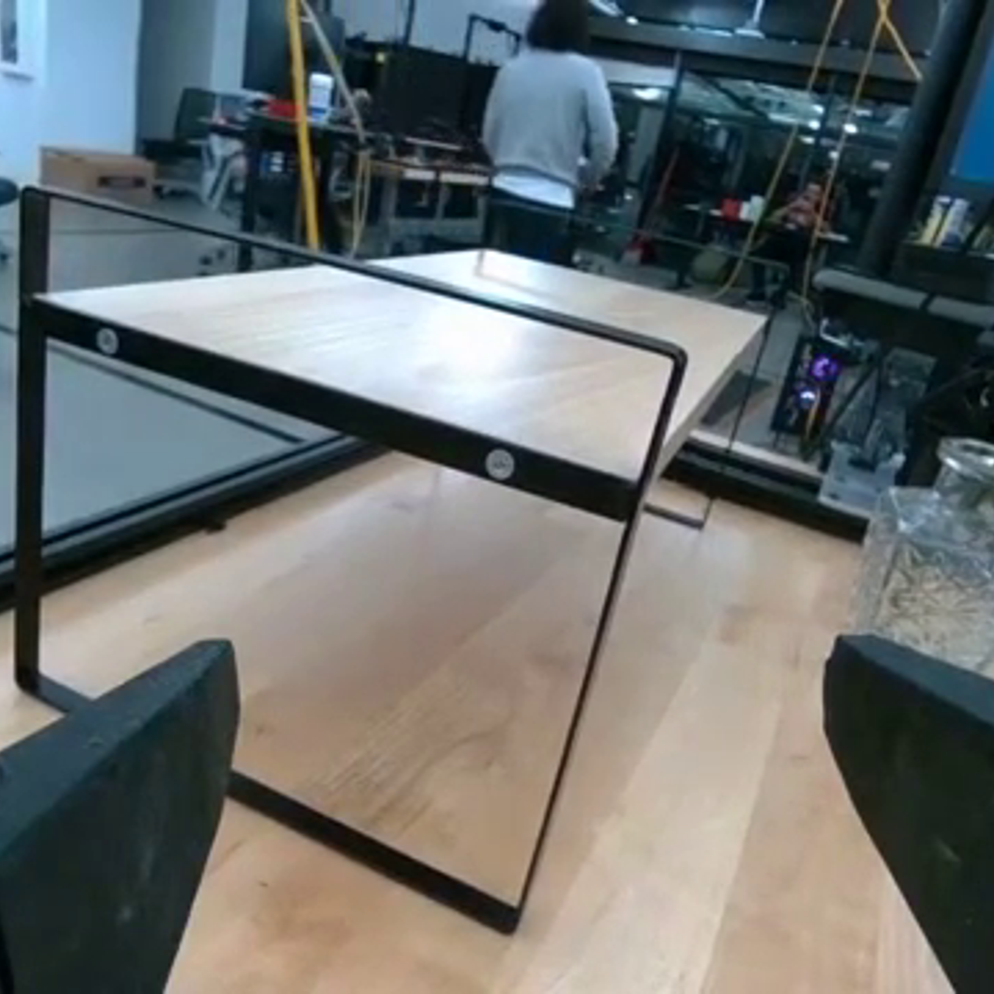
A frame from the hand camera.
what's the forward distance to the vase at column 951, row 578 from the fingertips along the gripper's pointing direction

24.4 centimeters

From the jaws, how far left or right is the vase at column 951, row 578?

20.3 centimeters right

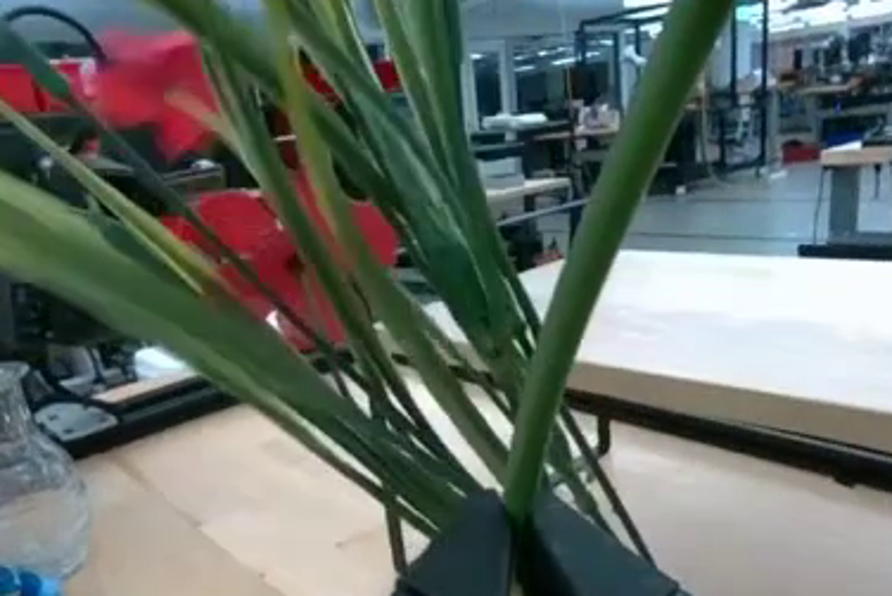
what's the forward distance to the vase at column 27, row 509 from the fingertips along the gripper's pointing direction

31.3 centimeters

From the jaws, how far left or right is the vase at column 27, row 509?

25.6 centimeters left

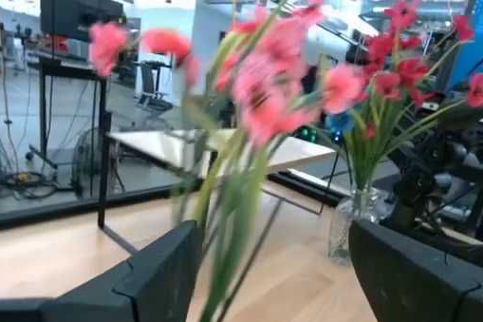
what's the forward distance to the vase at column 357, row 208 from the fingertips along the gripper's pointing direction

32.4 centimeters

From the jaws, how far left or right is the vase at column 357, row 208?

16.3 centimeters right

